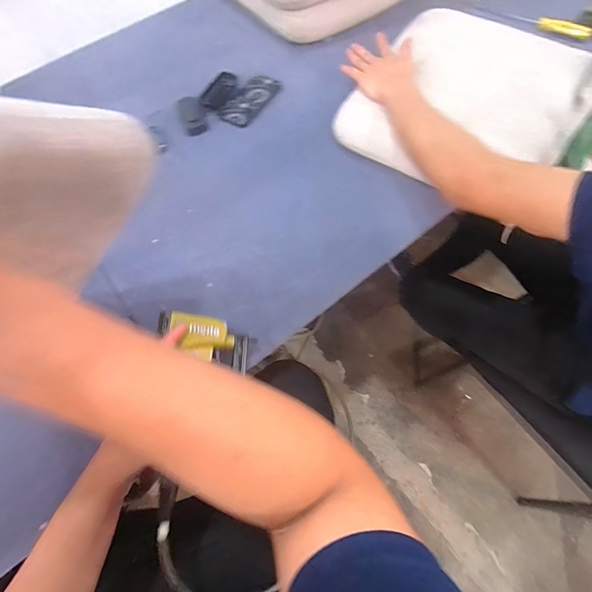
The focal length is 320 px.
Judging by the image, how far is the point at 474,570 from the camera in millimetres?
999

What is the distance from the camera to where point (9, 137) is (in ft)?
0.68

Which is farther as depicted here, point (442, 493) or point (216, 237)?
point (442, 493)

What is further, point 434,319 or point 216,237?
point 434,319

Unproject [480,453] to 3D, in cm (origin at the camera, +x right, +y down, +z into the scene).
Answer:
(64.7, 55.3, 112.4)

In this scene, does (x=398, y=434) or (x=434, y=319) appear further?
(x=398, y=434)

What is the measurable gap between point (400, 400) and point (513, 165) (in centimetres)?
101.7

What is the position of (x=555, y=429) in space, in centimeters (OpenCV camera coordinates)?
(59.7, 30.8, 73.5)

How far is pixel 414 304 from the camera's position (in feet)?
3.63

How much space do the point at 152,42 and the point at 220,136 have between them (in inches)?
17.73

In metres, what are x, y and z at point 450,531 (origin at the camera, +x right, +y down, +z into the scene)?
(0.505, 0.773, 1.047)

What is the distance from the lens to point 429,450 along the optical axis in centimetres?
115.0

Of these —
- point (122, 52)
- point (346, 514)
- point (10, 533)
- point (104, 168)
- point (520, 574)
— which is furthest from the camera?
point (520, 574)

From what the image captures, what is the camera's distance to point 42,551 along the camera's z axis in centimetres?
30.9

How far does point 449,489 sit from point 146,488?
0.99 m

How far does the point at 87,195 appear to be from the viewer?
11.26 inches

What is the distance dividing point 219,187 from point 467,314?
77.5cm

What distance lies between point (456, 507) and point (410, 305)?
27.34 inches

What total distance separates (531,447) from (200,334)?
1.21m

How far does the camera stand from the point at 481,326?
0.90m

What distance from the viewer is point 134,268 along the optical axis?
586 millimetres

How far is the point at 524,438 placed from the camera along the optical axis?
1.09 m

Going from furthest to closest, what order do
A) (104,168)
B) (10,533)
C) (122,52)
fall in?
(122,52) → (10,533) → (104,168)
